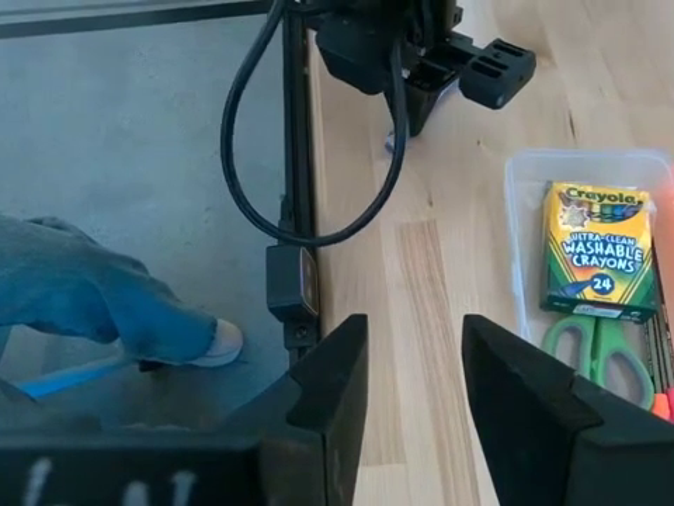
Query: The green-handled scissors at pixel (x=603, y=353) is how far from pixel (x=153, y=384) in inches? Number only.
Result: 45
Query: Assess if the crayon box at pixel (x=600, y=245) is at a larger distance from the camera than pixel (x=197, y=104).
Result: No
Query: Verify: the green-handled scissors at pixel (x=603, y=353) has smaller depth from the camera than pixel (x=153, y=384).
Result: Yes
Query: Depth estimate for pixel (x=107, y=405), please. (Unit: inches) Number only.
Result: 47
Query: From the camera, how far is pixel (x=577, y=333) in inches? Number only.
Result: 13
